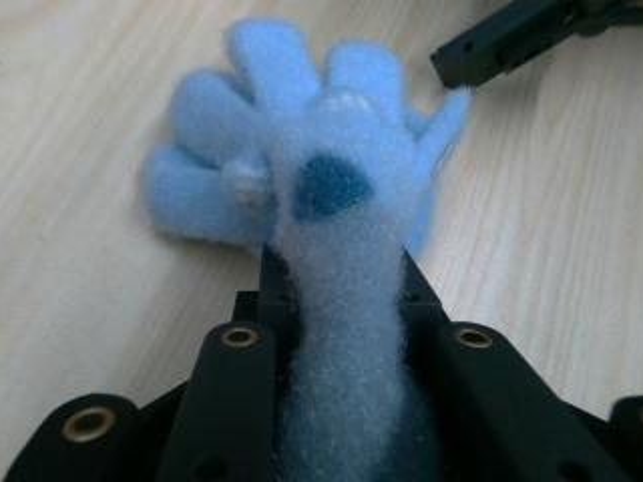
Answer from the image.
**what depth is the blue glove at pixel (318, 151) at
Report lengths in mm. Leave out the unit.**
83

**what depth is the point at (469, 314) at
Report lengths in mm. Leave out the unit.**
133

**what depth is the point at (33, 280) at
Report lengths in mm. Leave out the unit.**
109

**what depth is the point at (515, 45) at
Report lengths in mm. Leave out the unit.**
146

**what depth is the point at (505, 268) at
Report lengths in mm. Leave out the unit.**
142

